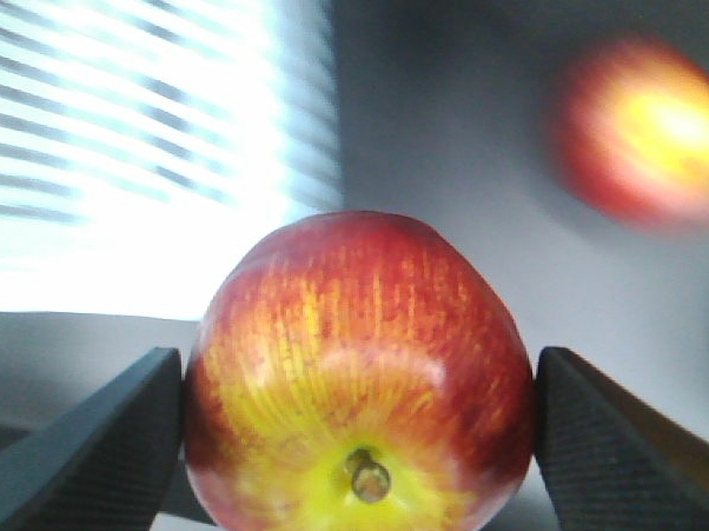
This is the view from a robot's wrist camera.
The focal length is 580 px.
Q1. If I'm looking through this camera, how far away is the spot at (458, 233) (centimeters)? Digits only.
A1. 34.5

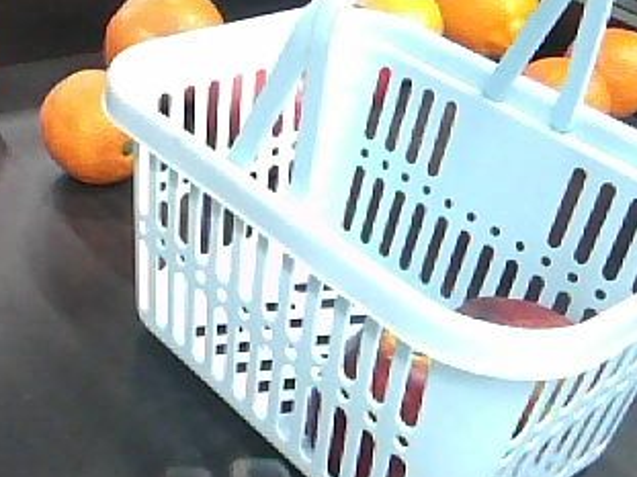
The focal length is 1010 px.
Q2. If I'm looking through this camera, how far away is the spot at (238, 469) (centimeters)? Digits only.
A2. 11.4

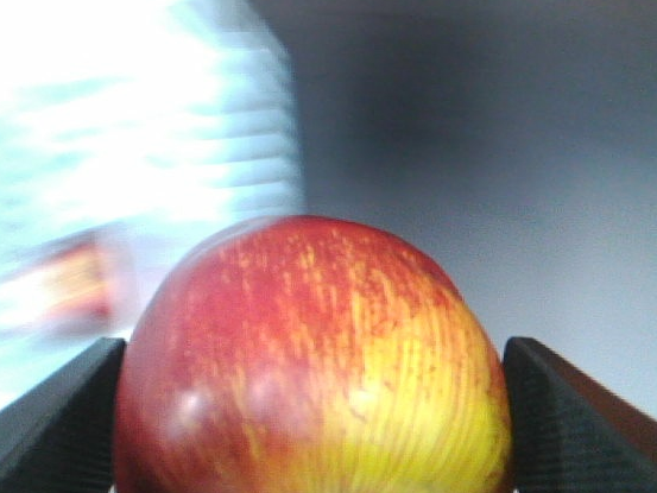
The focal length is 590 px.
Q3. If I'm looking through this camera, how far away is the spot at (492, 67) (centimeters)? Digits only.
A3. 34.5

